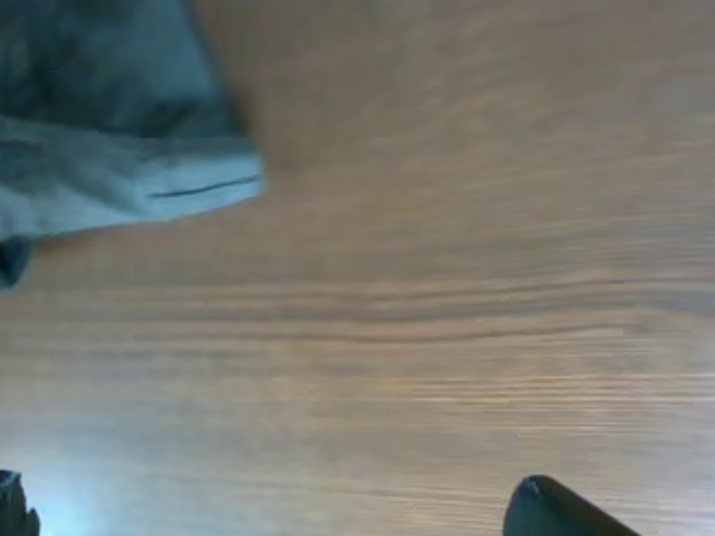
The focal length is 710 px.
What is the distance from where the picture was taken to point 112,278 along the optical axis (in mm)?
390

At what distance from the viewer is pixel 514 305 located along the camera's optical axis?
0.319 metres

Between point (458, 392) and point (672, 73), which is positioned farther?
point (458, 392)

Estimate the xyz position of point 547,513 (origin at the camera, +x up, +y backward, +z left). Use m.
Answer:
(-0.028, -0.086, -0.022)

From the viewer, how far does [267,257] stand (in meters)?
0.357

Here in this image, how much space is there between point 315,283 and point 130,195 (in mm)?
100

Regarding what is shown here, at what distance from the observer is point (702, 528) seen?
298 mm

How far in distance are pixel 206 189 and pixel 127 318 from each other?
96mm

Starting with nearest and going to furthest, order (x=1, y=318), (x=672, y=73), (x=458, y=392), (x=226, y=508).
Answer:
(x=672, y=73) → (x=458, y=392) → (x=226, y=508) → (x=1, y=318)

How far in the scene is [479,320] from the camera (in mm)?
324

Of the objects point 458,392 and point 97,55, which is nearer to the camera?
point 458,392

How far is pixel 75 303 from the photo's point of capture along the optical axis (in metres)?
0.400

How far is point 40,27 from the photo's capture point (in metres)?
0.382

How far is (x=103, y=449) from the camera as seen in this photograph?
0.397 m

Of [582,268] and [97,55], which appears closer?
[582,268]

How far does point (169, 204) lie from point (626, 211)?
0.205 m

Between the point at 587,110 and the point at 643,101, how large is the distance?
2.1cm

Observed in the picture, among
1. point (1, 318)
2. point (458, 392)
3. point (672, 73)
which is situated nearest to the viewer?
point (672, 73)

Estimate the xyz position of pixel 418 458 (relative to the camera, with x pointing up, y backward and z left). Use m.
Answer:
(-0.088, -0.336, -0.027)

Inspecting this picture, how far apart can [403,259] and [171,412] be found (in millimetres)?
155

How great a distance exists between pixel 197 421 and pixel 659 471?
21.8cm

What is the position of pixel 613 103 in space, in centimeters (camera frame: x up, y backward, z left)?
(6.7, -30.2, -10.3)

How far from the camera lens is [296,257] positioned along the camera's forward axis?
352 millimetres
